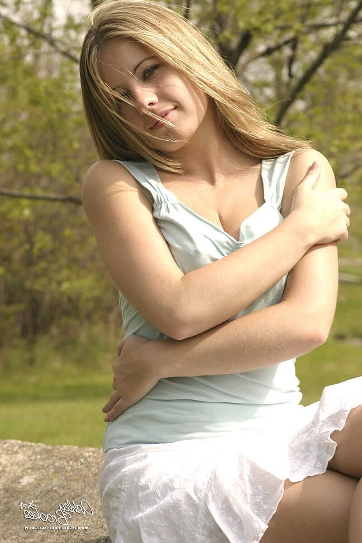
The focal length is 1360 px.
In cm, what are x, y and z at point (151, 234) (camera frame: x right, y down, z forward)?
(-8, -10, 363)

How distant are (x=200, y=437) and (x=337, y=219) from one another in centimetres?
77

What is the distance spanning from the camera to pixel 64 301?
18984 millimetres

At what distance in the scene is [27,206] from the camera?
13227 millimetres

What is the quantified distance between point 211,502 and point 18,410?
10960 mm

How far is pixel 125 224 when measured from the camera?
3680mm

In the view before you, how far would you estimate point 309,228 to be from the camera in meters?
3.65

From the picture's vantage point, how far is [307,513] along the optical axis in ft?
9.83

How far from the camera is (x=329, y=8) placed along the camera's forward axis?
14.8 metres

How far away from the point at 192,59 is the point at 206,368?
3.28 ft

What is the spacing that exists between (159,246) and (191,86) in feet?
2.07

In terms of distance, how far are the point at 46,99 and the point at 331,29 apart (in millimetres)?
3301

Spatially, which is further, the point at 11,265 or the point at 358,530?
the point at 11,265

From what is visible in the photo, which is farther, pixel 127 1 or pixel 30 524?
pixel 30 524

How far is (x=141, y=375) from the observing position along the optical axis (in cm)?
359

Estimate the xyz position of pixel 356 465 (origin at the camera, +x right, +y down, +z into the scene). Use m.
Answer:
(0.39, 0.43, 3.01)

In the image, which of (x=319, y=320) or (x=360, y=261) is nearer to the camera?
(x=319, y=320)

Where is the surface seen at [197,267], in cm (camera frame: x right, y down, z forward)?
(5, -1, 366)

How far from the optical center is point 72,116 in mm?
15297

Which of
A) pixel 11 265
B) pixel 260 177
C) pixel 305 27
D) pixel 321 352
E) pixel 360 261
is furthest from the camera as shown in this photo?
pixel 360 261

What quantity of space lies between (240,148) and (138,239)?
0.85 metres

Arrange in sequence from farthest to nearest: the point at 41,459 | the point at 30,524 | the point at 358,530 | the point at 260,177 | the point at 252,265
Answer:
the point at 41,459, the point at 30,524, the point at 260,177, the point at 252,265, the point at 358,530

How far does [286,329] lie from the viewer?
343cm
